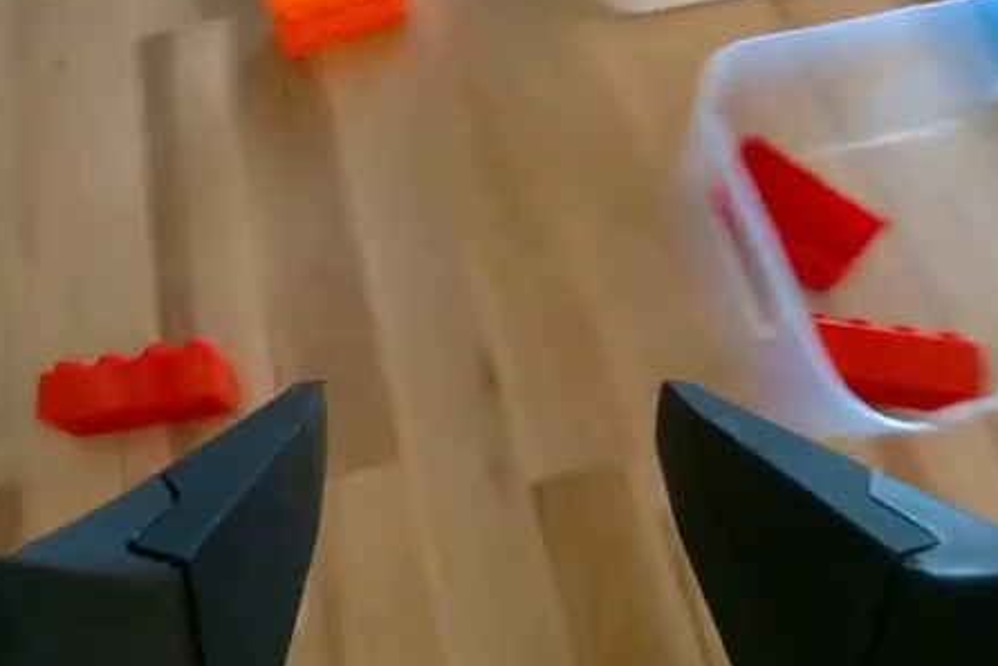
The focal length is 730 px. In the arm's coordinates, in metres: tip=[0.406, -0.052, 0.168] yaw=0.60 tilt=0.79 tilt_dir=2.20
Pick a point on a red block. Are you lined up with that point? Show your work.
Red block: pixel (907, 371)
Where the gripper would land if lowered straight down: (474, 535)
Offset right in the picture: about 0.155 m
Offset up in the picture: about 0.053 m
Picture right, in the arm's axes = (cos(yaw), sin(yaw)) = (cos(0.60), sin(0.60)) = (0.825, 0.565)
Picture up, in the arm's axes = (-sin(yaw), cos(yaw)) = (-0.565, 0.825)
Move = offset right * picture right + offset up * picture up = 0.155 * (0.825, 0.565) + 0.053 * (-0.565, 0.825) = (0.098, 0.131) m
Goal = tip + move = (0.406, -0.052) + (0.098, 0.131) = (0.504, 0.079) m
Distance to move = sqrt(0.098^2 + 0.131^2) = 0.164 m
Lined up (within 0.02 m)? 0.164 >= 0.02, so no
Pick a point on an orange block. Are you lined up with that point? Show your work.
Orange block: pixel (335, 1)
Where the gripper would land if lowered straight down: (474, 535)
Offset right in the picture: about -0.060 m
Offset up in the picture: about 0.228 m
Picture right, in the arm's axes = (cos(yaw), sin(yaw)) = (cos(0.60), sin(0.60)) = (0.825, 0.565)
Picture up, in the arm's axes = (-sin(yaw), cos(yaw)) = (-0.565, 0.825)
Move = offset right * picture right + offset up * picture up = -0.060 * (0.825, 0.565) + 0.228 * (-0.565, 0.825) = (-0.178, 0.154) m
Goal = tip + move = (0.406, -0.052) + (-0.178, 0.154) = (0.228, 0.102) m
Distance to move = sqrt((-0.178)^2 + 0.154^2) = 0.235 m
Lined up (within 0.02 m)? 0.235 >= 0.02, so no
